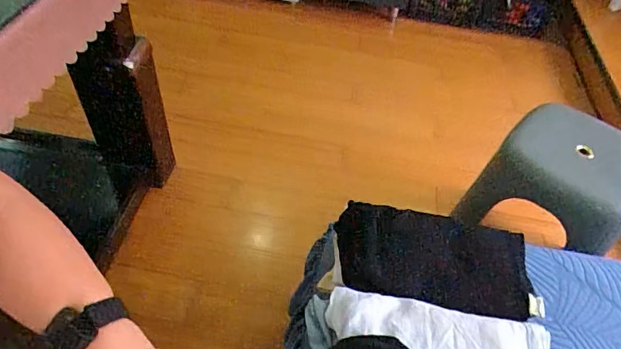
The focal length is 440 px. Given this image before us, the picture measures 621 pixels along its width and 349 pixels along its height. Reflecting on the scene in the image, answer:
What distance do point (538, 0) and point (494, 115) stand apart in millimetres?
510

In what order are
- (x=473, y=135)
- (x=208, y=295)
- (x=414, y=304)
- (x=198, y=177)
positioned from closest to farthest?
(x=414, y=304) < (x=208, y=295) < (x=198, y=177) < (x=473, y=135)

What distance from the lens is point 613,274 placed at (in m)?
0.80

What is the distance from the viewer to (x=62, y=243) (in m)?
0.41

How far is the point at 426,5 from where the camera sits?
2.13 metres

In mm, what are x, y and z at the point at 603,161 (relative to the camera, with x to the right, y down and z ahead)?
(616, -28, 932)

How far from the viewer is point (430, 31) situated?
212.8 cm

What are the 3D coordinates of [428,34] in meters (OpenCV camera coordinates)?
(0.565, -0.672, 2.120)

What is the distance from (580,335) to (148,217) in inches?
45.54

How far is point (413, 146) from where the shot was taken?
211.3 cm

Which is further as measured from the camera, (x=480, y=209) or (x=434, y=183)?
(x=434, y=183)

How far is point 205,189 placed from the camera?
1.49 m

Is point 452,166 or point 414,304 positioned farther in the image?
point 452,166

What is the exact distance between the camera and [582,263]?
0.80 meters

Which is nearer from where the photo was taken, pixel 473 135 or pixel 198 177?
pixel 198 177

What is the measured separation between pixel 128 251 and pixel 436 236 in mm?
957

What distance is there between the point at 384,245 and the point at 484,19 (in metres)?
1.77

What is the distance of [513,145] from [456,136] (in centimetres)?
110.1

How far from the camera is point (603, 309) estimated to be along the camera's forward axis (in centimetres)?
75.4

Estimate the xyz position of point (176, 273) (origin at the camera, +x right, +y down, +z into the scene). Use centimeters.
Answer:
(-39.7, 29.3, 131.2)

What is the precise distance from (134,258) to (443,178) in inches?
57.14

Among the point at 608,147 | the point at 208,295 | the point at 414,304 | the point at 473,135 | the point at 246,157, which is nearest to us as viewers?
the point at 414,304

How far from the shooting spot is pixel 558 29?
188.4 cm
